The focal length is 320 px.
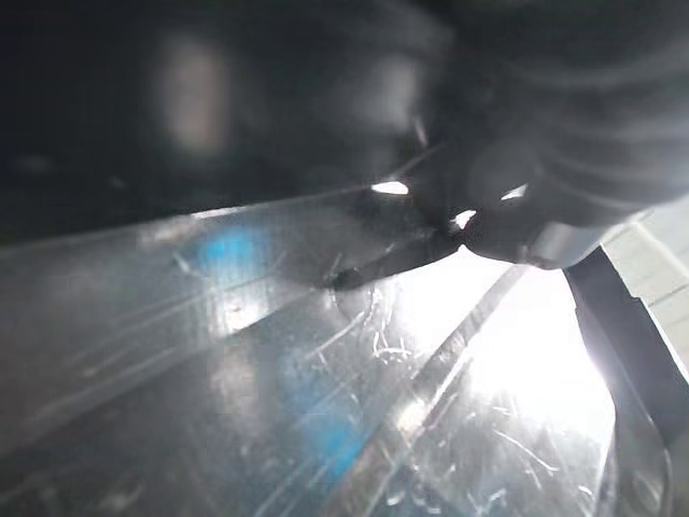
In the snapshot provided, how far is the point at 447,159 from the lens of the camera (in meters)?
0.08

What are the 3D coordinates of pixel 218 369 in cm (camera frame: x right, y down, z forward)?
(-2.9, 2.0, 6.6)

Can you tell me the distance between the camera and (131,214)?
0.07 meters

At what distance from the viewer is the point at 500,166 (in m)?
0.07

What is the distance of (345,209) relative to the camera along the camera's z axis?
0.328ft

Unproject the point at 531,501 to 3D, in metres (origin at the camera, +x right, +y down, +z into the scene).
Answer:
(0.048, 0.065, 0.092)

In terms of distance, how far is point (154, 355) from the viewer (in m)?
0.06

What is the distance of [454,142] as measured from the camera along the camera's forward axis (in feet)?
0.23

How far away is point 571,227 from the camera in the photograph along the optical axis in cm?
6.3

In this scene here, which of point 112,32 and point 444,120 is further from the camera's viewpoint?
point 444,120

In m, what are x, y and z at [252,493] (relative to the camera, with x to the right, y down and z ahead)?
(-0.019, 0.040, 0.059)

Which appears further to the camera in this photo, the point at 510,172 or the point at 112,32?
the point at 510,172

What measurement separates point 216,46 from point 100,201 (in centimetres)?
3.9

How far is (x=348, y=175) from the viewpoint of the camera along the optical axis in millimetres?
93

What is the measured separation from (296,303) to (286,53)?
53 mm

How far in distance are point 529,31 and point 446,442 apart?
8.8 centimetres

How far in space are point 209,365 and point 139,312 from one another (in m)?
0.02

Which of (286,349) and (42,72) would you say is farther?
(286,349)

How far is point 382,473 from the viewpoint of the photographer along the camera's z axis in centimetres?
7.3

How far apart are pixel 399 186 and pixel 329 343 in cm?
5.1

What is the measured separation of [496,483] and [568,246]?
0.218 ft
